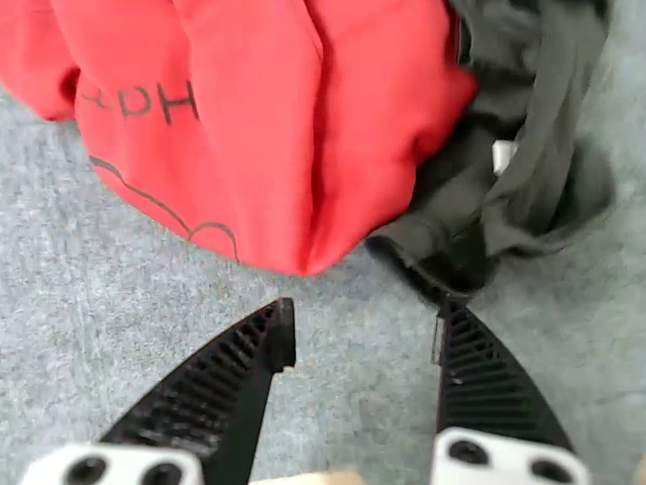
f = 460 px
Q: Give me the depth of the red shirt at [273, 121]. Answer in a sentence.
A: From the lens, the red shirt at [273, 121] is about 16.6 cm away.
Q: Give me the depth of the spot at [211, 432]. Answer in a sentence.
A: From the lens, the spot at [211, 432] is about 8.3 cm away.
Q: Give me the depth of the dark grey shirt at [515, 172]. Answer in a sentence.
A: From the lens, the dark grey shirt at [515, 172] is about 16.1 cm away.
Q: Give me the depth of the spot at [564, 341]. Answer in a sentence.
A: From the lens, the spot at [564, 341] is about 21.7 cm away.
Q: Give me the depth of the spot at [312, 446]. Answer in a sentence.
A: From the lens, the spot at [312, 446] is about 22.5 cm away.
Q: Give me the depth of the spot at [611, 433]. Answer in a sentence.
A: From the lens, the spot at [611, 433] is about 21.1 cm away.
